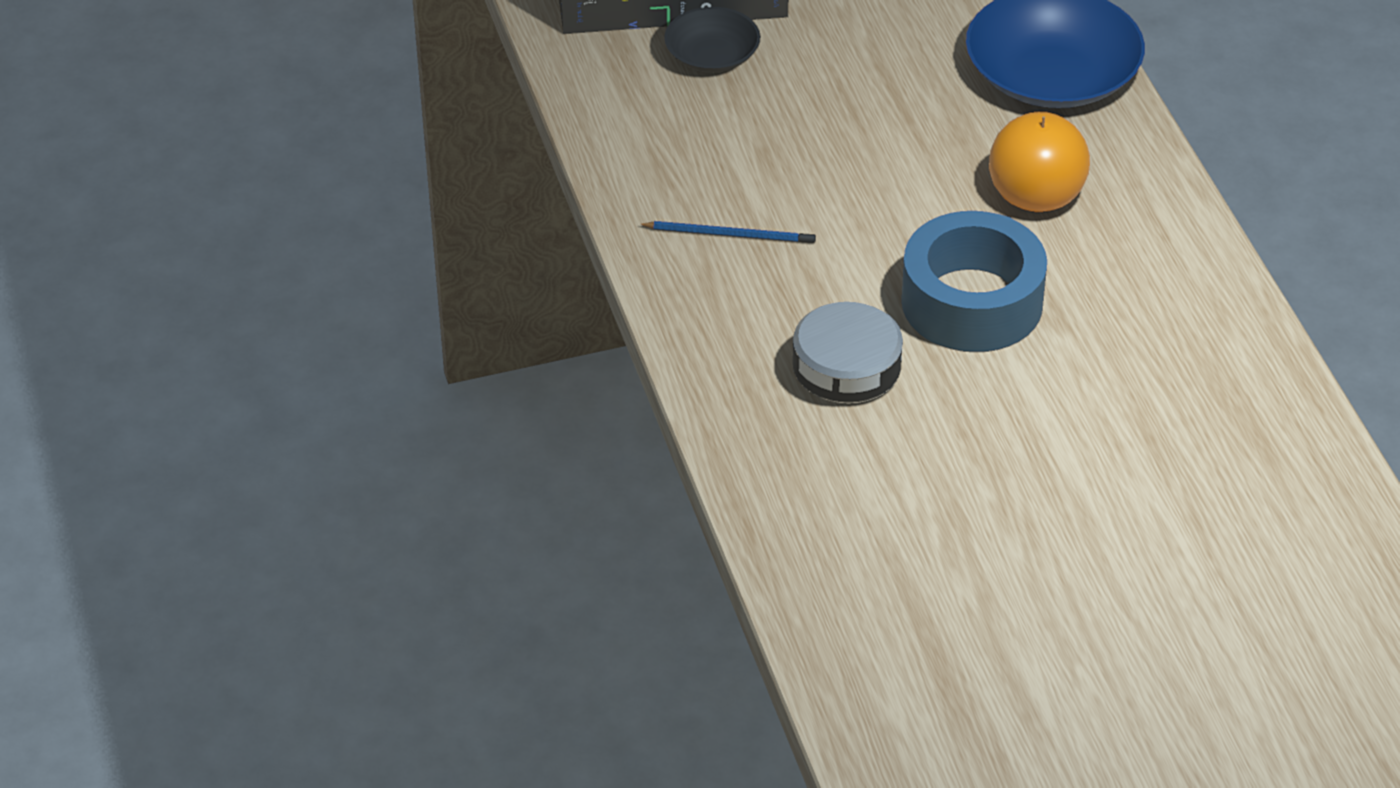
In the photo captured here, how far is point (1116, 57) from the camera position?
2.783 metres

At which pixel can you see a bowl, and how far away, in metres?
(712, 39), 2.815 metres

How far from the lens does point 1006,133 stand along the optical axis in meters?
2.633

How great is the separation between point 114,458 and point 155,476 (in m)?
0.055

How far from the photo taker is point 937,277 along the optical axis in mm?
2608

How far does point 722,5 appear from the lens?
111.15 inches

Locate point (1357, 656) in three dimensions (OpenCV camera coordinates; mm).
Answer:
(472, 189, 2333)

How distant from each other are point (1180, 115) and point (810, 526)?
1.672m

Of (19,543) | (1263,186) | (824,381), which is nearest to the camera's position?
(824,381)

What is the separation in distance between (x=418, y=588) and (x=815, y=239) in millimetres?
943

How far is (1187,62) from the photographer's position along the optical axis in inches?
158.49

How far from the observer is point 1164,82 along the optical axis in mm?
3999

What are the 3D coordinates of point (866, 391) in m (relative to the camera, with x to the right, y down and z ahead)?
(0.128, -0.002, 2.500)

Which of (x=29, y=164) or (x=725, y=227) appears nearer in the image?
(x=725, y=227)

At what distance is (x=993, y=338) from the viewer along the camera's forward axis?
2.542 m

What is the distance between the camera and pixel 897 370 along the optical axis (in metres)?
2.515

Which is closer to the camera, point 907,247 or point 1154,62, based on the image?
point 907,247

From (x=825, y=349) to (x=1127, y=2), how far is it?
1.728 m
